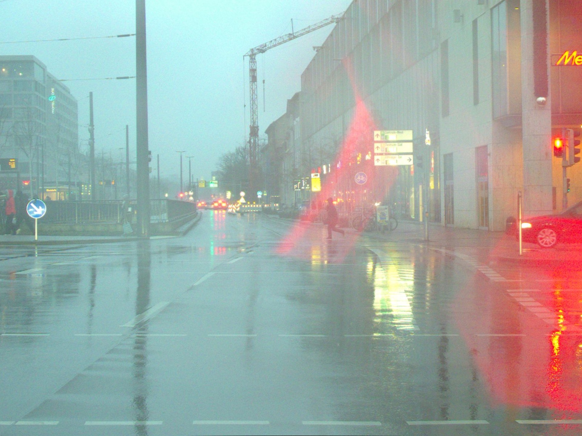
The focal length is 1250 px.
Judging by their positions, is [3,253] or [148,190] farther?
[148,190]

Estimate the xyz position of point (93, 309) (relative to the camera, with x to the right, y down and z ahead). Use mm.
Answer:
(-6256, 2886, 39546)

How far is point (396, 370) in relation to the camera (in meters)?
56.5

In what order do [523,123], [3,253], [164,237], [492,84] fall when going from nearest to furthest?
[3,253] < [164,237] < [492,84] < [523,123]

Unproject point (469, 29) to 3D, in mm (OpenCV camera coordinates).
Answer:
(8211, -8614, 57328)

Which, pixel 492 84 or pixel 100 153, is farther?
pixel 492 84

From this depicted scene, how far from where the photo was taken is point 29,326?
128ft

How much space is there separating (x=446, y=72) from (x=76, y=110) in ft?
72.2

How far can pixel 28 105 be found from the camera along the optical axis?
39100 millimetres

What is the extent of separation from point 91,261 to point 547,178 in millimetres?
16785

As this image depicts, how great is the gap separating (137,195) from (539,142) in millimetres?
15220

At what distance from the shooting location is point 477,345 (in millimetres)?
56301

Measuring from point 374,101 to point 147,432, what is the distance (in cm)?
4956

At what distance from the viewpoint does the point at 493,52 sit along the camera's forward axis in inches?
2072

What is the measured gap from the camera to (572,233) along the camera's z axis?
35.1 meters

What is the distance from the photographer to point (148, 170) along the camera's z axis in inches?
1790

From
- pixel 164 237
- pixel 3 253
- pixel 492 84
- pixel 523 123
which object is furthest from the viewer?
pixel 523 123

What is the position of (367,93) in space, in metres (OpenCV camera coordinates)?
(3.47, -5.62, 56.69)

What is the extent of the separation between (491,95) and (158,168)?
15.5m

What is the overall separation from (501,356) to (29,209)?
83.0 ft

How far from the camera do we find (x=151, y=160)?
45546mm

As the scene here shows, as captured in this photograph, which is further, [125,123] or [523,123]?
[523,123]

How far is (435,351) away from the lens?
5640 cm
